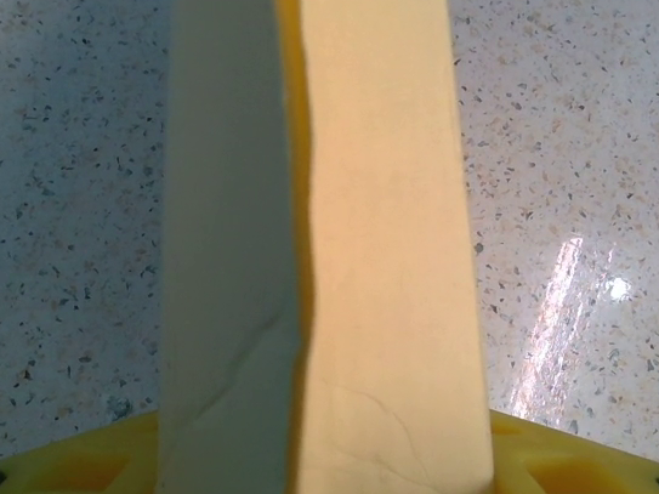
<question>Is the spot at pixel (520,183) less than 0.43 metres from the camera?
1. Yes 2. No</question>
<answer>1</answer>
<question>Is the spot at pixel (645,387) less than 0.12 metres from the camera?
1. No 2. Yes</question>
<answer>1</answer>
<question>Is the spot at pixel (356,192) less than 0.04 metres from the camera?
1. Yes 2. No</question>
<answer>2</answer>
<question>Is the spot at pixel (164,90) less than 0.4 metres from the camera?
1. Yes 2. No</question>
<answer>1</answer>
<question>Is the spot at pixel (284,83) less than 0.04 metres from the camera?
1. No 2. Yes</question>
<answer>1</answer>
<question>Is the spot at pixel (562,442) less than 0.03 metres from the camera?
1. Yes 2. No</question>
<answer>2</answer>
